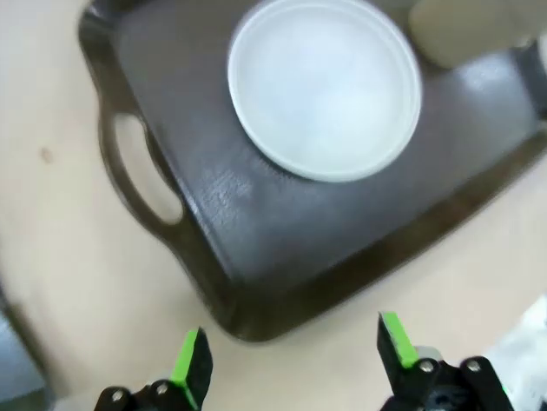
1. what depth is the bluish white bowl at 324,84 at
Give it in cm.
roughly 21.3 cm
2. Checking: how far is the spot at pixel 235,144 from my camera right now, in cm?
roughly 21.8 cm
3. If you measured from the camera, how much farther would the spot at pixel 401,207 be than the tan tumbler at 469,29, in cm?
roughly 8.0 cm
4. Measure how far the tan tumbler at 469,29 and the spot at pixel 95,287 are from each other. Give it in cm.
roughly 33.0 cm
5. Can you estimate how far the spot at pixel 401,207 is from the bluish white bowl at 324,84, in cm?
roughly 11.7 cm
6. Give me the depth of the spot at pixel 339,215. Give it in cm.
roughly 23.6 cm
7. The spot at pixel 266,165 — depth, in cm?
roughly 22.4 cm
